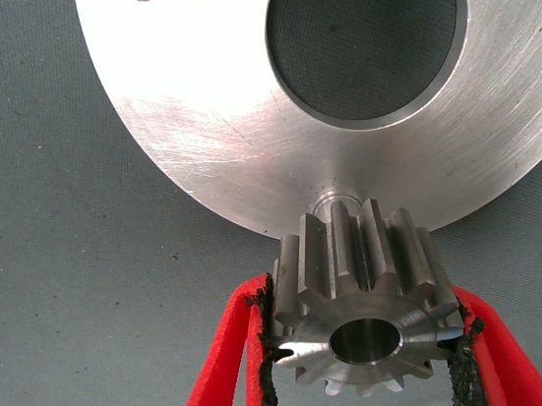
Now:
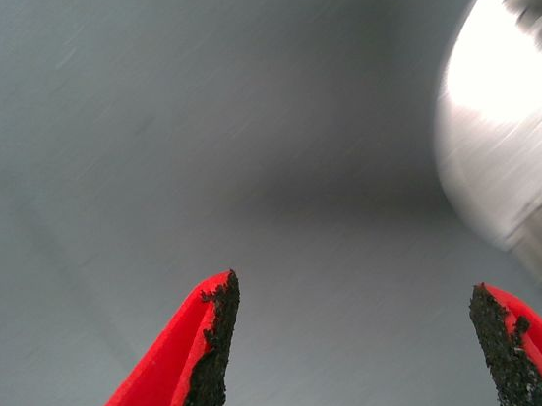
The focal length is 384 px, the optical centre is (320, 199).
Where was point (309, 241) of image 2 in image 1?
[46, 277]
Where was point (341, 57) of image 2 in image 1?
out of view
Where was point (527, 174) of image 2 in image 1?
[263, 175]
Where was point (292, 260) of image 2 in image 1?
[40, 299]
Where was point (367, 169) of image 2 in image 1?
[65, 192]
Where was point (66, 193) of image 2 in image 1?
out of view
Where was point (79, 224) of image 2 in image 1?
out of view
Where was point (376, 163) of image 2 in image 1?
[72, 184]
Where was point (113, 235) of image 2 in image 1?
out of view
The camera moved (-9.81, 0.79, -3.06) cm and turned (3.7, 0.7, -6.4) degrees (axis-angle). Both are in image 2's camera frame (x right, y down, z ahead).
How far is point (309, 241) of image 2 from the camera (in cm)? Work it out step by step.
Same point in image 1: (46, 277)
Lens distortion: small
With the camera's turn undone = (46, 277) rotated by (-3.7, -0.7, 6.4) degrees = (27, 272)
Parallax in x = 27 - 309 = -282 px
Pixels from centre = 27 - 320 = -293 px
Depth = (focal length * move right - pixels from centre * move ahead) / parallax = (384 * (-9.81) - (-293) * (-3.06)) / (-282) = (-3767.04 - 896.58) / (-282) = -4663.62 / (-282) = 16.5 cm
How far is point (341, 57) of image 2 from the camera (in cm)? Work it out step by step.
Same point in image 1: out of view, so can't triangulate
Depth by eye ~ 12.7 cm
